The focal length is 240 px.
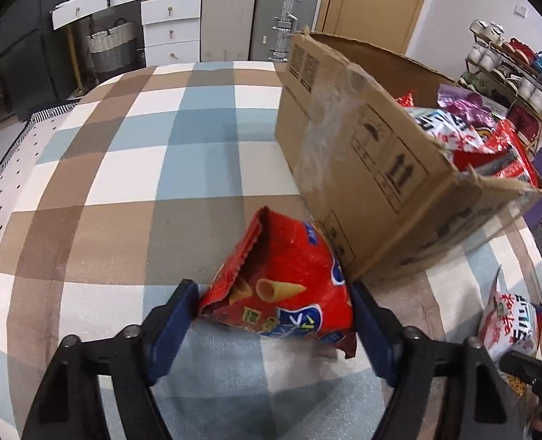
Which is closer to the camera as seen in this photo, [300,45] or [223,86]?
[300,45]

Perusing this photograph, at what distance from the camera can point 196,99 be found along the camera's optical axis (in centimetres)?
25.1

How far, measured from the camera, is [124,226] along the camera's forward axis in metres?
0.14

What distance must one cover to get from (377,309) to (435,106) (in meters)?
0.24

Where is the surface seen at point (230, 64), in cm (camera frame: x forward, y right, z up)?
(32.8, -6.7, 25.8)

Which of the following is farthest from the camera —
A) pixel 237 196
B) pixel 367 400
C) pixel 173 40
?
pixel 173 40

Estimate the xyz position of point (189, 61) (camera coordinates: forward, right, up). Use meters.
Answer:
(1.183, -0.508, 0.996)

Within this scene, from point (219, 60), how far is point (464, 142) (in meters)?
1.54

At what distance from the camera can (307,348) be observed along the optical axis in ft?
0.38

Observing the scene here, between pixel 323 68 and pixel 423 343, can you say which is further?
pixel 323 68

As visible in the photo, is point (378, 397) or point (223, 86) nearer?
point (378, 397)

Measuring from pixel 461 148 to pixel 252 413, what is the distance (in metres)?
0.17

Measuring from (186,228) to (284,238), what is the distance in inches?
3.99

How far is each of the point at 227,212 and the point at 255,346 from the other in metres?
0.09

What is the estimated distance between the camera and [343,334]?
9.3 cm

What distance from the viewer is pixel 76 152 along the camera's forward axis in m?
0.18

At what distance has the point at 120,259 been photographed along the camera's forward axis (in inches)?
5.08

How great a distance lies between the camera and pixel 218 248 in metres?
0.15

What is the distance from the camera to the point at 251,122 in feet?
0.76

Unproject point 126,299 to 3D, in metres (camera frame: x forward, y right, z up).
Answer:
(0.115, -0.085, -0.046)

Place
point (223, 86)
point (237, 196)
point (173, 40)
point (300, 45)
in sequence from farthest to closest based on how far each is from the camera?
point (173, 40) > point (223, 86) > point (237, 196) > point (300, 45)

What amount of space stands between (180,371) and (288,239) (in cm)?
9.3

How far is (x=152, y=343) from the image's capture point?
0.211 ft
